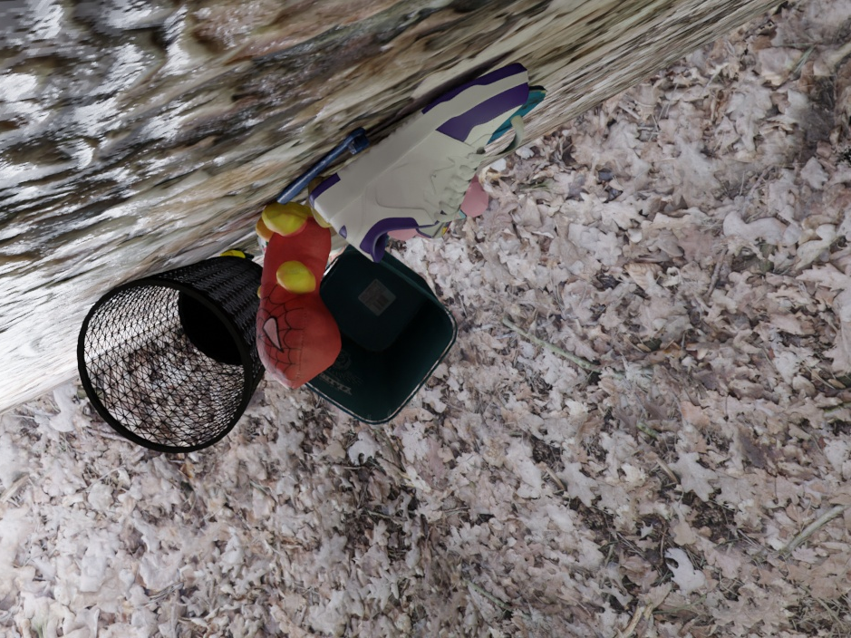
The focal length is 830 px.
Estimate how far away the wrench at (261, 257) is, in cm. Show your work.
Opposite edges: (252, 260), (333, 256)
True size across the line of sight ≈ 12.9 cm
Apparent size = √((333 - 252)² + (260 - 256)²) = 81 px
Distance = focal length × true size / apparent size = 830 × 12.9 / 81 = 132.2 cm
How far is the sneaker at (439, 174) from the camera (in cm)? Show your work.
Opposite edges: (341, 236), (542, 89)
True size across the line of sight ≈ 24.2 cm
Apparent size = √((542 - 341)² + (236 - 89)²) = 249 px
Distance = focal length × true size / apparent size = 830 × 24.2 / 249 = 80.7 cm
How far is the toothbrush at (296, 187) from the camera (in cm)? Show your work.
Opposite edges: (275, 201), (366, 136)
True size across the line of sight ≈ 11.1 cm
Apparent size = √((366 - 275)² + (201 - 136)²) = 112 px
Distance = focal length × true size / apparent size = 830 × 11.1 / 112 = 82.3 cm
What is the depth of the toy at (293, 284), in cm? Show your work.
Opposite edges: (298, 203), (297, 388)
True size across the line of sight ≈ 21.6 cm
Apparent size = √((298 - 297)² + (388 - 203)²) = 185 px
Distance = focal length × true size / apparent size = 830 × 21.6 / 185 = 96.9 cm
